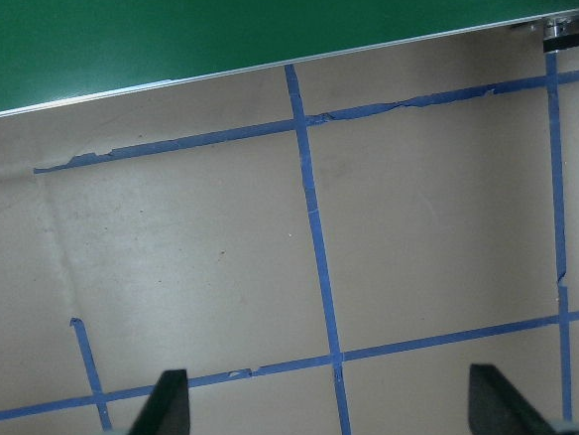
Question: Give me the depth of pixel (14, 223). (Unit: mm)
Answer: 436

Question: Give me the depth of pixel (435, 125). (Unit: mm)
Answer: 429

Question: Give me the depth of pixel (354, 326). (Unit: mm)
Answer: 468

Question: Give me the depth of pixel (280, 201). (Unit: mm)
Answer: 439

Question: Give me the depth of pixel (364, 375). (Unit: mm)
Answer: 480

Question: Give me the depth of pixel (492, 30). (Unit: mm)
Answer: 413

